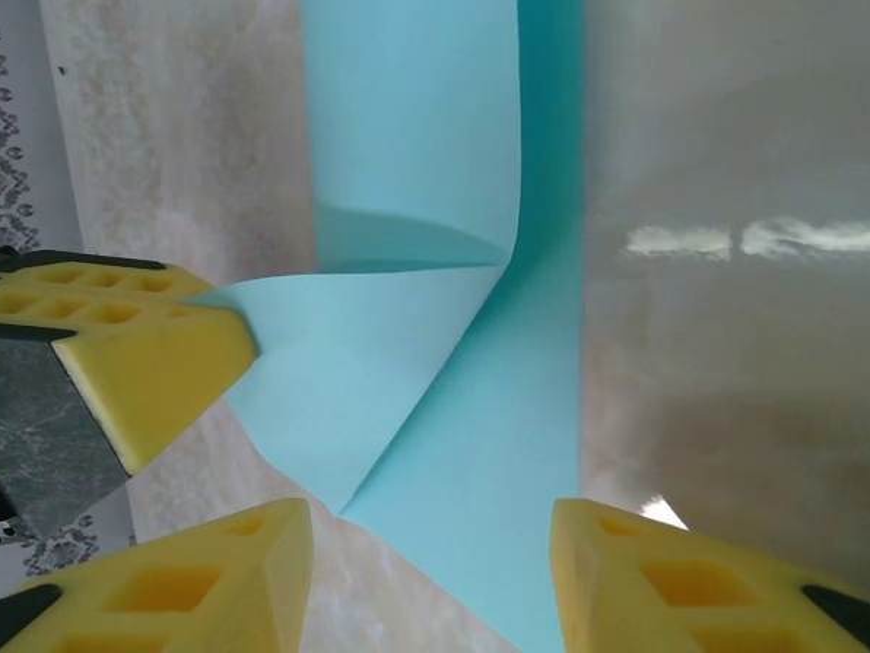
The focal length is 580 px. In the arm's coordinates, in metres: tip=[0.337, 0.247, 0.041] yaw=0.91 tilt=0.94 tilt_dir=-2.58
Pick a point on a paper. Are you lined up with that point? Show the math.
Paper: at (434, 449)
Where the gripper would land, going straight down: (559, 471)
Offset right in the image ≈ -0.040 m
Offset up in the image ≈ -0.008 m (measured in the arm's xy plane; from this camera angle, the point appears above the landing spot)
Image right, in the arm's axes = (cos(yaw), sin(yaw)) = (cos(0.91), sin(0.91)) = (0.614, 0.790)
Image up, in the arm's axes = (-sin(yaw), cos(yaw)) = (-0.790, 0.614)
Move = offset right × image right + offset up × image up = -0.040 × (0.614, 0.790) + (-0.008) × (-0.790, 0.614) = (-0.018, -0.037) m
New position = tip + move = (0.337, 0.247) + (-0.018, -0.037) = (0.319, 0.210) m
Length of the move = √((-0.018)² + (-0.037)²) = 0.041 m
Lined up (within 0.02 m)? 0.041 ≥ 0.02, so no
